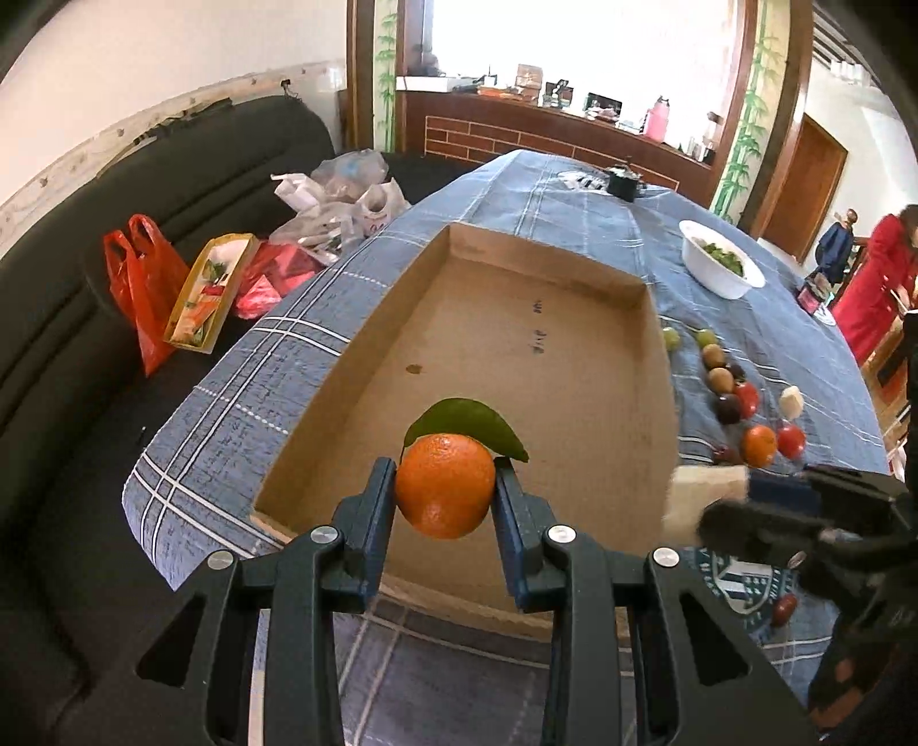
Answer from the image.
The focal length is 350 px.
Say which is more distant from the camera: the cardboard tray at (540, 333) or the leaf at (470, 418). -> The cardboard tray, I'd say.
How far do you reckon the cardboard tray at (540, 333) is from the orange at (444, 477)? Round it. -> Approximately 0.21 m.
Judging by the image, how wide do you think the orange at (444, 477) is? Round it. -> roughly 0.03 m
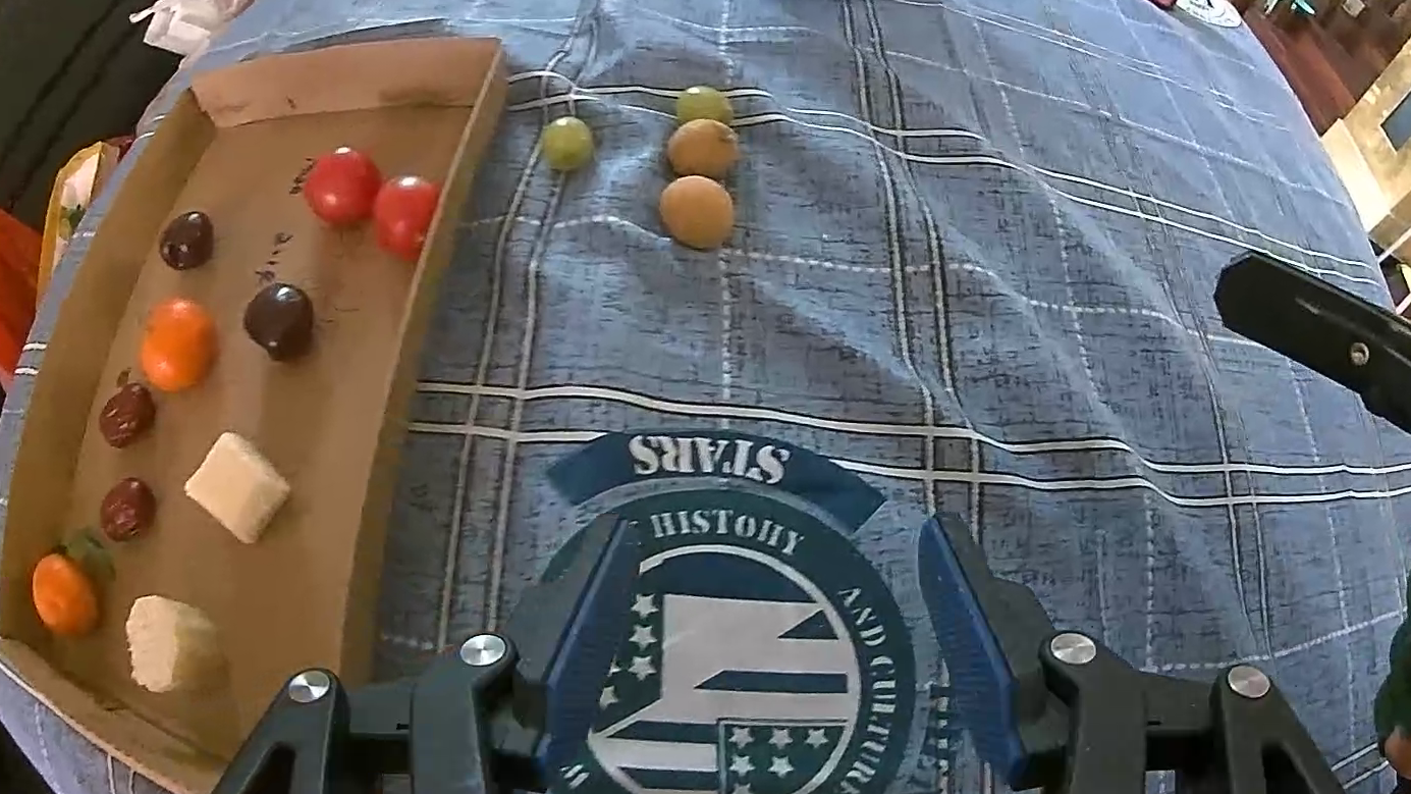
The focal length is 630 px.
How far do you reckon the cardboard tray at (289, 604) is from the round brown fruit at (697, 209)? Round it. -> Approximately 0.20 m.
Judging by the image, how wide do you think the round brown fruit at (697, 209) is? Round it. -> roughly 0.03 m
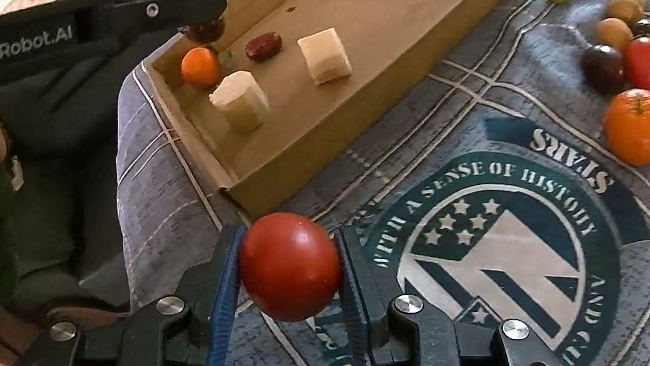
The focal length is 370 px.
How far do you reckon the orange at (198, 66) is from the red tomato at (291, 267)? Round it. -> Approximately 0.23 m.
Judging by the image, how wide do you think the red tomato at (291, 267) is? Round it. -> roughly 0.03 m
